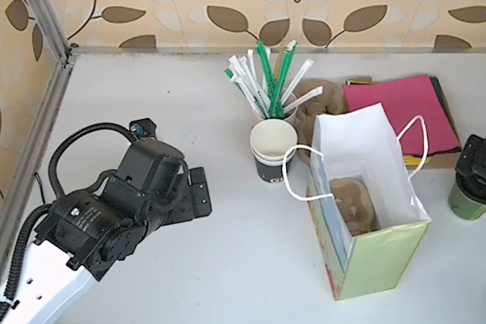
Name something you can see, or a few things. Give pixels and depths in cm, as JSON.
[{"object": "green white paper gift bag", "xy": [370, 222], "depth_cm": 90.0}, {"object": "single brown pulp cup carrier", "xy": [351, 196], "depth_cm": 95.5}, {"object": "green paper coffee cup", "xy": [466, 207], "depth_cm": 87.8}, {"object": "magenta paper napkin stack", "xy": [416, 108], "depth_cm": 105.4}, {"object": "stack of paper cups", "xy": [271, 139], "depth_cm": 91.7}, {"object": "green wrapped straw", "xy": [276, 79], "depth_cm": 97.3}]
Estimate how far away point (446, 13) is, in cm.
117.3
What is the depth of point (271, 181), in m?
0.98
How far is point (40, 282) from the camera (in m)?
0.46
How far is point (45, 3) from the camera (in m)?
1.15
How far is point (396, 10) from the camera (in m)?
1.17
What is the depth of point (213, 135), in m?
1.07
